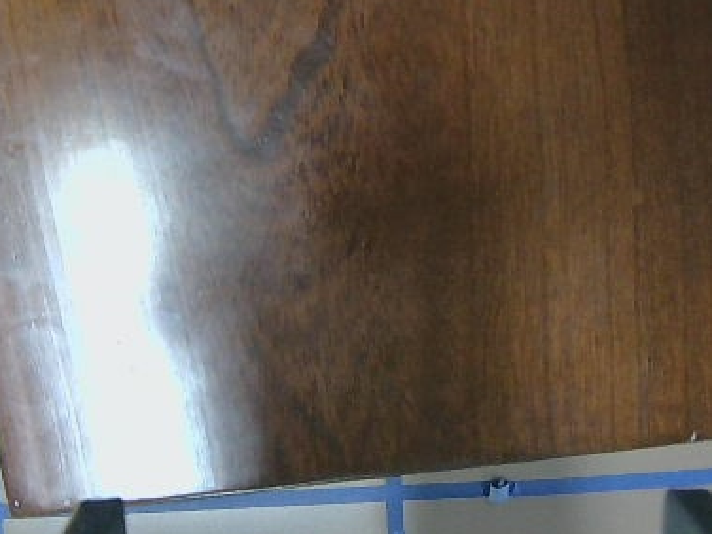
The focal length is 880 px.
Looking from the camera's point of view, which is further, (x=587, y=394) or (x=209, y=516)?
(x=209, y=516)

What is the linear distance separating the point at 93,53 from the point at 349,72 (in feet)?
0.27

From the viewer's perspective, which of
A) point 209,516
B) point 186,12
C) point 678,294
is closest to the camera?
point 186,12

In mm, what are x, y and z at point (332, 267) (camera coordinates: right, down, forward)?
(-8, 0, 286)

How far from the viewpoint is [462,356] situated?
0.29 metres

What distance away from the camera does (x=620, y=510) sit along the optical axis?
54.1 cm

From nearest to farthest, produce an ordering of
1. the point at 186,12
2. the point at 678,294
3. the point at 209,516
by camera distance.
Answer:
1. the point at 186,12
2. the point at 678,294
3. the point at 209,516

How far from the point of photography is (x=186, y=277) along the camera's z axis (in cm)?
28.6

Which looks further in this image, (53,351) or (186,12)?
(53,351)

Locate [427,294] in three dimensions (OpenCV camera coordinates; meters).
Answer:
(0.023, 0.009, 0.288)

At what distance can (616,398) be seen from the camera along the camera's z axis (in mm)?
296

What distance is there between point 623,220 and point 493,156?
0.05 meters

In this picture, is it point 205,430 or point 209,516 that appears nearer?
point 205,430

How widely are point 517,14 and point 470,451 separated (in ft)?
0.47

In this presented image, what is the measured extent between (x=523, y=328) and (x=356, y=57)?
0.10 m

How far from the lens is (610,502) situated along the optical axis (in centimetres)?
54.0

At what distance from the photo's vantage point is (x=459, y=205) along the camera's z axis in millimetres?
282

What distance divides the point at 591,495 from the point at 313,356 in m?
0.31

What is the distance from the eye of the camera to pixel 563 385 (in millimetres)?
295

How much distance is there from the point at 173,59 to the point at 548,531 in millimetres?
390

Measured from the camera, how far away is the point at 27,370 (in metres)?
0.29

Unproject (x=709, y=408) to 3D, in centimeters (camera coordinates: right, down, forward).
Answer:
(11.5, 4.6, 29.7)

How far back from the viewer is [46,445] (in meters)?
0.30
